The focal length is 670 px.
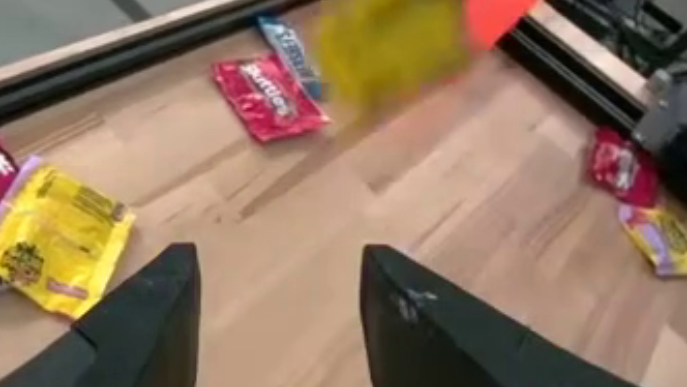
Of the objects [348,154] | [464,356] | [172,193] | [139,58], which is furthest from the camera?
[348,154]

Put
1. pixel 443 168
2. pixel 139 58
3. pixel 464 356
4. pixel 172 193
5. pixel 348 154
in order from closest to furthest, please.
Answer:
pixel 464 356
pixel 172 193
pixel 139 58
pixel 348 154
pixel 443 168

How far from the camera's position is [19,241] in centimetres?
33.4

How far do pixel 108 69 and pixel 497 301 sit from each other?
1.064 feet

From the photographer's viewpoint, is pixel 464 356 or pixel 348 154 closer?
pixel 464 356

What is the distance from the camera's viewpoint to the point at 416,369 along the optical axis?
0.277ft

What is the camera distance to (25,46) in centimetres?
159.4

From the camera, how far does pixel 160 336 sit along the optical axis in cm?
7.0

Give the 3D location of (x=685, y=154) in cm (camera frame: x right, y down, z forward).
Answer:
(33.1, -4.0, 72.4)

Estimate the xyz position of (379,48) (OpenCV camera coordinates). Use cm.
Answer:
(1.5, -6.5, 30.4)

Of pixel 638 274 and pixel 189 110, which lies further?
pixel 638 274

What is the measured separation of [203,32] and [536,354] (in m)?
0.491

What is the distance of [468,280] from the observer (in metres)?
0.512

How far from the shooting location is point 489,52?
2.474 ft

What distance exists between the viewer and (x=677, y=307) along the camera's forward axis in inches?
24.11

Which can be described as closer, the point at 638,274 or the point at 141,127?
the point at 141,127

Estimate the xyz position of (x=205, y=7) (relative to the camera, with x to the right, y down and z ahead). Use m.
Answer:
(-0.115, -0.156, 0.544)

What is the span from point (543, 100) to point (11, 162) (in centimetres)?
55.4

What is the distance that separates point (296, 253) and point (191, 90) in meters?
0.152

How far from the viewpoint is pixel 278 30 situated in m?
0.575

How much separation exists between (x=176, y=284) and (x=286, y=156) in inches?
16.44

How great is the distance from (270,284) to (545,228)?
0.905 feet

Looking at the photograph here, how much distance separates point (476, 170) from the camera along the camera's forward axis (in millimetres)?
603
